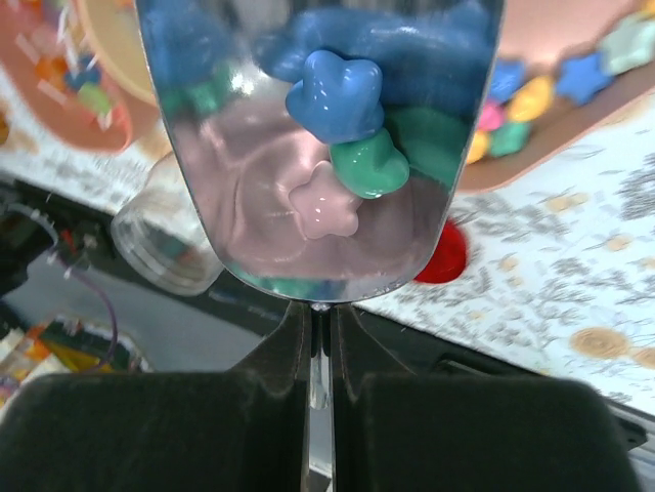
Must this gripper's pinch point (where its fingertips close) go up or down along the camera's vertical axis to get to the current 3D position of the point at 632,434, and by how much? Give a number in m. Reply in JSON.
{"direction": "down", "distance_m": 0.154}

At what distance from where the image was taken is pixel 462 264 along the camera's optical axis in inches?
11.86

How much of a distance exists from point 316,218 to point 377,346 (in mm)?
33

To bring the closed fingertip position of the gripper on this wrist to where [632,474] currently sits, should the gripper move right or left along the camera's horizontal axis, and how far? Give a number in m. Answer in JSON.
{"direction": "right", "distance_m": 0.025}

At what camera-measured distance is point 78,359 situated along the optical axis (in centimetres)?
69.6

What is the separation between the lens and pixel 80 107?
1.045 feet

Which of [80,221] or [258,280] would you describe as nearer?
[258,280]

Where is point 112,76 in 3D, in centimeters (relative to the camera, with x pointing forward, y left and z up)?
(28.0, 15.2, 12.2)

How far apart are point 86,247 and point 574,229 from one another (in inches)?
21.00

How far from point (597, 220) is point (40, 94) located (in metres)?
0.41

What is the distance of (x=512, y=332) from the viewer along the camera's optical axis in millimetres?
347

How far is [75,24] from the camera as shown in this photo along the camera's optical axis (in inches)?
10.31

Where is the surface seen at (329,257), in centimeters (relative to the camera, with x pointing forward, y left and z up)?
(10.5, 0.0, -0.2)

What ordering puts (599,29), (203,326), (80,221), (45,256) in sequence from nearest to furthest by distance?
(599,29), (80,221), (203,326), (45,256)

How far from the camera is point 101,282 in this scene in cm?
58.2

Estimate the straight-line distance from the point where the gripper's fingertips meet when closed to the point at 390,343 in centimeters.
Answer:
29.5

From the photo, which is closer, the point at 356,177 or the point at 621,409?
the point at 356,177

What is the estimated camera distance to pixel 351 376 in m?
0.07

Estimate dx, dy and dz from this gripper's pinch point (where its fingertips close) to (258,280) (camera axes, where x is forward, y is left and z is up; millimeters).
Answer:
(-42, 17, 11)

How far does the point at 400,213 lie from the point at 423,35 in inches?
1.52

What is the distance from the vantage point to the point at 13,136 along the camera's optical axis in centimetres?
41.5

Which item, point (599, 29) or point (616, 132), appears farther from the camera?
point (616, 132)

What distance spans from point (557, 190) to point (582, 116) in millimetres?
67

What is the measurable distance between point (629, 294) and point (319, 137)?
0.30m

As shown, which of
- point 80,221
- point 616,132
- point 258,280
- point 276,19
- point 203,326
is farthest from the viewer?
point 203,326

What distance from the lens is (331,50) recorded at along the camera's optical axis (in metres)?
0.07

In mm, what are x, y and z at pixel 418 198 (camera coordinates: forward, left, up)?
(93, -21, 12)
